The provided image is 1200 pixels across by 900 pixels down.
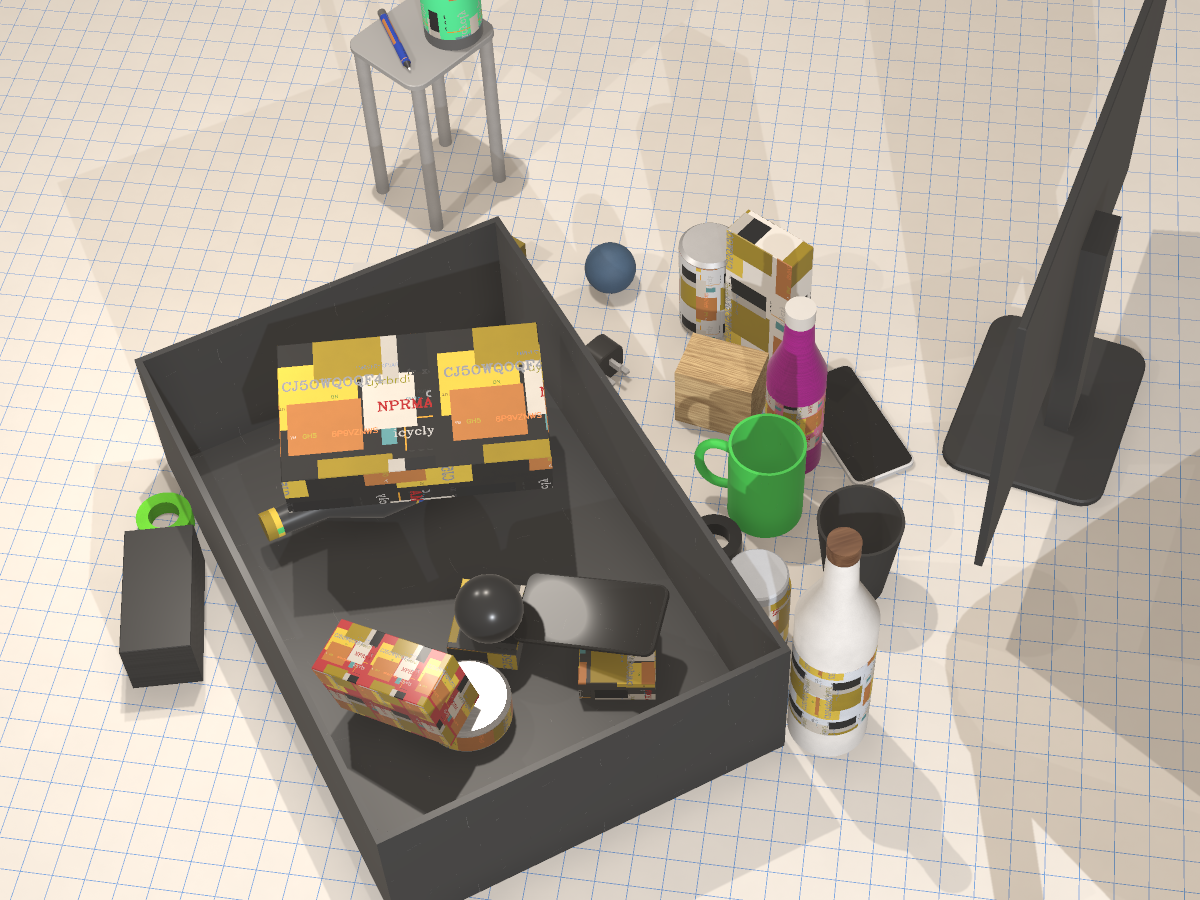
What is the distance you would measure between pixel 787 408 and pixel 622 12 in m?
0.744

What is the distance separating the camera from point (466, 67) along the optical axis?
2.616m

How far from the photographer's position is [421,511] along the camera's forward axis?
2.213m

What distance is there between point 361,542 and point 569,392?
263mm

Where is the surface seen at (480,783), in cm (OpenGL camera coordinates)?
(-11.2, -31.3, -202.1)

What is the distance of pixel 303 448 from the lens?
207.1 cm

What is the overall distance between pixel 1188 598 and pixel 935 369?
0.370m

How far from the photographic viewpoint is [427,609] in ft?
7.023

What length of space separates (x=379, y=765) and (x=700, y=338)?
0.558 meters

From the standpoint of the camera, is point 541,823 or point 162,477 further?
point 162,477

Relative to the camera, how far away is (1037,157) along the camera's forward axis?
8.174ft

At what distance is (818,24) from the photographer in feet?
8.664

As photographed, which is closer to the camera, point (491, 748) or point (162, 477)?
point (491, 748)

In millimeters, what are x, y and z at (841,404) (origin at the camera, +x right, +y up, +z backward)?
(255, 48, -2272)

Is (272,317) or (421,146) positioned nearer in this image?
(272,317)

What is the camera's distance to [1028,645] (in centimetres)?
209.5

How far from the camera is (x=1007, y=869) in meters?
1.953
